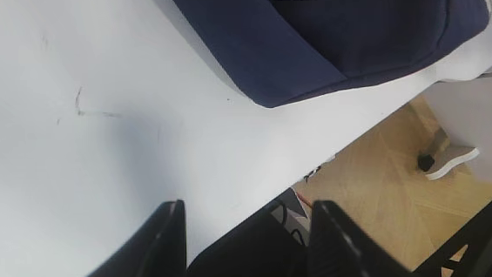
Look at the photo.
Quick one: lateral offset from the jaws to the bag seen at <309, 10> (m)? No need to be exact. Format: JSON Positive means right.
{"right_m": 0.03}
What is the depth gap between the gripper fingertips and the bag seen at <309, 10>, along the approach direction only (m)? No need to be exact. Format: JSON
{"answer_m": 0.13}
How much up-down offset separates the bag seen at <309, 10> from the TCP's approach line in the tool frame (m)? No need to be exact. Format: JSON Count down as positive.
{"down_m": -0.05}
